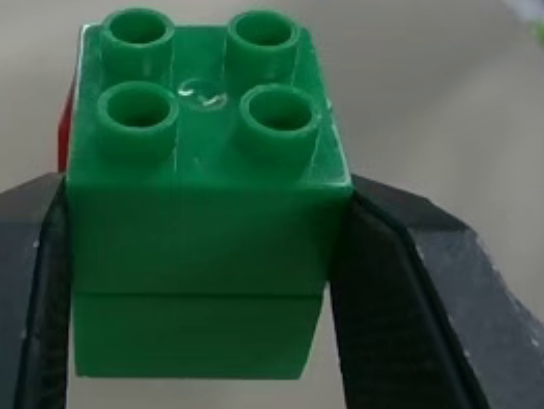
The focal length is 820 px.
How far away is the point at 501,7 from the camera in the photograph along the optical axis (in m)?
0.352

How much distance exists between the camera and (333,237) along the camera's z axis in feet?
0.331

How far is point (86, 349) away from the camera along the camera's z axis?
11.1 centimetres

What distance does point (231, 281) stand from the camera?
4.12 inches

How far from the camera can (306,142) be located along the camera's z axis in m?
0.095

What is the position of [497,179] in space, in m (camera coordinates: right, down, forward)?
(0.070, -0.008, 0.274)

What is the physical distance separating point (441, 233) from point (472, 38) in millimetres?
267

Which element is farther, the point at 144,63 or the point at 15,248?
the point at 144,63

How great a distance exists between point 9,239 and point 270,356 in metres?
0.049

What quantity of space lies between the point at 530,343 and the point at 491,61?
267mm

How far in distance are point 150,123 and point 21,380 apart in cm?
4.4

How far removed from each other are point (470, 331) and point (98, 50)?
2.46 inches

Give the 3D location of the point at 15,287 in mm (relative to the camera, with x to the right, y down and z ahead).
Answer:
(-22, 7, 70)

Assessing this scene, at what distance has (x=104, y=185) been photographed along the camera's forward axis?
9.2 cm

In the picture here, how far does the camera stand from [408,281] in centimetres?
7.7

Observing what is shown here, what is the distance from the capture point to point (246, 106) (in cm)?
9.7

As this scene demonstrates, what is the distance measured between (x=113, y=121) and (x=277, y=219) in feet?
0.073

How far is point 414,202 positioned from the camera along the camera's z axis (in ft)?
0.304

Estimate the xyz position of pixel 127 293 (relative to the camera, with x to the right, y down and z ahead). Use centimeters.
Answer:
(-1.9, 1.1, 10.5)
